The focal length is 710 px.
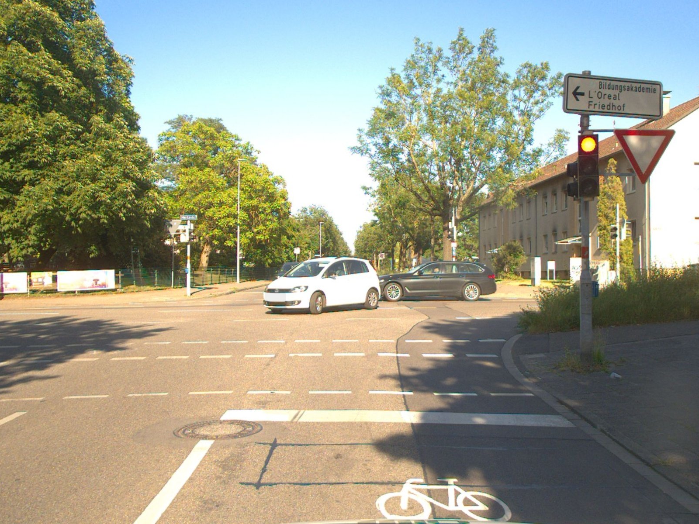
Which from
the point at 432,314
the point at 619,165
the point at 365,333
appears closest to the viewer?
the point at 365,333

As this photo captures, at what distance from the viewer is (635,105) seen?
9.65 metres

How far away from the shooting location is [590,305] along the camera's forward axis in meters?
14.0

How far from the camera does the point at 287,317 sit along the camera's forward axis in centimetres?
1911

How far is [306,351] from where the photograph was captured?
465 inches

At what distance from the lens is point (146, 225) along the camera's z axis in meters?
33.2

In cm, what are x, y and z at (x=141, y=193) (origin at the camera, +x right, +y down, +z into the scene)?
(-938, -296, 3217)

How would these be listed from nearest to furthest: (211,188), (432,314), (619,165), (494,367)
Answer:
(494,367), (432,314), (619,165), (211,188)

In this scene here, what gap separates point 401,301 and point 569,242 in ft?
81.5

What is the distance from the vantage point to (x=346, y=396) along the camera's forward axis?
783 centimetres

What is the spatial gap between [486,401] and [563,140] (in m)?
32.1

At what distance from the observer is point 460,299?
26.9 m

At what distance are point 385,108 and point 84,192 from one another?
1743cm

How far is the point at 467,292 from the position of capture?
26382 mm

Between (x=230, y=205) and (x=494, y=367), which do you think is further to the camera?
(x=230, y=205)

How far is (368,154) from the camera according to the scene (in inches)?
1539

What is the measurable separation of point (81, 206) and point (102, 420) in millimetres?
23752

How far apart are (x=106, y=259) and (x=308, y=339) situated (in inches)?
1091

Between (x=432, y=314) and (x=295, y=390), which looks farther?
(x=432, y=314)

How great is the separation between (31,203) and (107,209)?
4.03 m

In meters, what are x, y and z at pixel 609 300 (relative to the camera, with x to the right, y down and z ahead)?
(5.28, 0.75, 14.13)

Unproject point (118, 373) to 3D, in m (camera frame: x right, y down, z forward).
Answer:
(-3.21, 1.47, 9.93)

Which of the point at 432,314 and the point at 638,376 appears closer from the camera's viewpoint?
the point at 638,376
